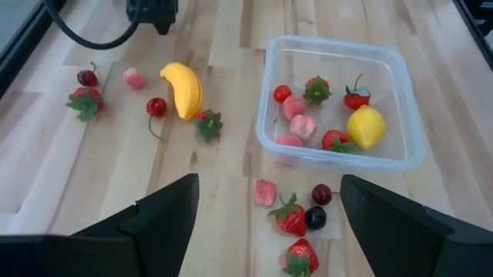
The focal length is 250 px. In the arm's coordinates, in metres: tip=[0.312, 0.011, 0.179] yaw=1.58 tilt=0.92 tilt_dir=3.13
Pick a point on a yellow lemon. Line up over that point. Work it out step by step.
Yellow lemon: at (366, 125)
Where the gripper would land: (254, 252)
Gap right in the picture: about 0.130 m
Gap up in the picture: about 0.131 m
Picture right, in the arm's axes = (cos(yaw), sin(yaw)) = (cos(1.58), sin(1.58)) = (-0.009, 1.000)
Picture up, in the arm's axes = (-sin(yaw), cos(yaw)) = (-1.000, -0.009)
Move = gap right * picture right + gap up * picture up = 0.130 * (-0.009, 1.000) + 0.131 * (-1.000, -0.009) = (-0.132, 0.129) m
Goal = tip + move = (0.312, 0.011) + (-0.132, 0.129) = (0.180, 0.140) m
Length of the move = sqrt((-0.132)^2 + 0.129^2) = 0.185 m
Already lined up (within 0.02 m)? 0.185 >= 0.02, so no
